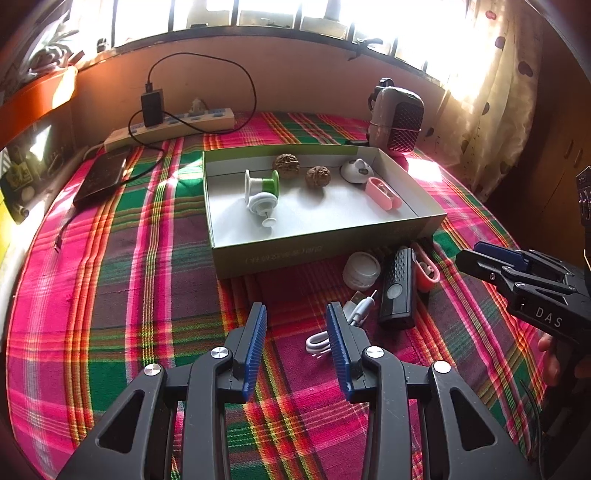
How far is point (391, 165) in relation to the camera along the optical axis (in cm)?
27.6

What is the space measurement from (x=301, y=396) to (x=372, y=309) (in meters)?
0.08

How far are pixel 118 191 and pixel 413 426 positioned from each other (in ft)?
1.23

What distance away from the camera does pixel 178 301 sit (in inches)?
5.69

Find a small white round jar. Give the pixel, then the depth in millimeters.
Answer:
(361, 270), 163 millimeters

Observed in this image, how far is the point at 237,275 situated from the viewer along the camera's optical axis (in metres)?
0.16

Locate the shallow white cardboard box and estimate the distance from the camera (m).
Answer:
[321, 251], 0.176 m

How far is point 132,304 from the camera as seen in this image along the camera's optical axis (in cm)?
13.5

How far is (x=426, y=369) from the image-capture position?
2.63 inches

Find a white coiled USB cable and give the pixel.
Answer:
(362, 311)

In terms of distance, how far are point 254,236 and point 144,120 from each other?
0.34 meters

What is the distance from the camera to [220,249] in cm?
13.6

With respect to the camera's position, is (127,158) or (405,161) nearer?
(127,158)

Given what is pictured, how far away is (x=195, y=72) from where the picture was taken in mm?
337

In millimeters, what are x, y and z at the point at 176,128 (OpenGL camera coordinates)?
(-207, 212, -314)

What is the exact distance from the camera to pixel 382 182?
10.10 inches

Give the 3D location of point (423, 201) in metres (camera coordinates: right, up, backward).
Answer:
(0.155, 0.060, -0.241)

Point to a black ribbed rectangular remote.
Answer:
(398,286)

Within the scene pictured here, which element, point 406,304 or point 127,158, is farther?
point 127,158

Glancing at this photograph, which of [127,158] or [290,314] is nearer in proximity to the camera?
[290,314]

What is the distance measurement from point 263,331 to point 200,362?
0.125 ft
